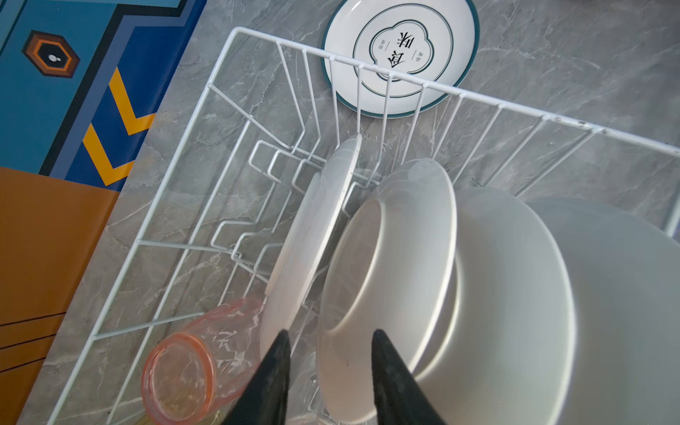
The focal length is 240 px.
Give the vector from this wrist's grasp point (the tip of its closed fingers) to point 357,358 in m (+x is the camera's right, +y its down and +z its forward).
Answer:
(0.015, 0.024, 0.034)

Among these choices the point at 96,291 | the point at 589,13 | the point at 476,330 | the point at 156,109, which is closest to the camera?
the point at 476,330

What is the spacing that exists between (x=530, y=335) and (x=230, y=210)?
12.48 inches

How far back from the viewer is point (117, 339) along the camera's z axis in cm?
33.7

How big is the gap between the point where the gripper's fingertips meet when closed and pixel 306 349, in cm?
20.6

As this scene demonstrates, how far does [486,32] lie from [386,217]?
27.5 centimetres

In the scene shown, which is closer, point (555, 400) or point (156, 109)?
point (555, 400)

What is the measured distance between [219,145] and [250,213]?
4.31 inches

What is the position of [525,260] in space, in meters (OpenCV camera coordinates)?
(0.092, 0.023, 0.113)

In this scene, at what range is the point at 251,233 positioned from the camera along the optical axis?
31.0 centimetres

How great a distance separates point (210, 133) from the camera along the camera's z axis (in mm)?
349

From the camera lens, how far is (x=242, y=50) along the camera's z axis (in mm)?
358

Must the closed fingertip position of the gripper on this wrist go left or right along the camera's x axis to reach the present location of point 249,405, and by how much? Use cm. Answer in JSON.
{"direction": "left", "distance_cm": 2.0}

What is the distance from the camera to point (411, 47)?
11.38 inches

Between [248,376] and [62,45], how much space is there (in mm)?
415

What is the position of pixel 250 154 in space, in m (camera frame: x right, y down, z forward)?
(-0.112, -0.069, 0.329)

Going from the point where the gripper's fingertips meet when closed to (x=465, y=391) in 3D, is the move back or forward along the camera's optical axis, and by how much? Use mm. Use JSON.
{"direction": "forward", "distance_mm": 18}

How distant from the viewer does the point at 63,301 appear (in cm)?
38.3

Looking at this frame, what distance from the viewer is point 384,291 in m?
0.127

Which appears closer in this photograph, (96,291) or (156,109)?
(96,291)

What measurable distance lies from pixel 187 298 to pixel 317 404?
0.207m

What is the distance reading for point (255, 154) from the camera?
0.327 meters

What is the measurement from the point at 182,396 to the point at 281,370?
0.165 meters

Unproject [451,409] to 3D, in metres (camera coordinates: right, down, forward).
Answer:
(0.058, 0.091, 0.115)

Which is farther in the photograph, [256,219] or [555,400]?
[256,219]

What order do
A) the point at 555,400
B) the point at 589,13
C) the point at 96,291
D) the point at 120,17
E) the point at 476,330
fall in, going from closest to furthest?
the point at 555,400, the point at 476,330, the point at 589,13, the point at 120,17, the point at 96,291

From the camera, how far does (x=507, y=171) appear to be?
0.253m
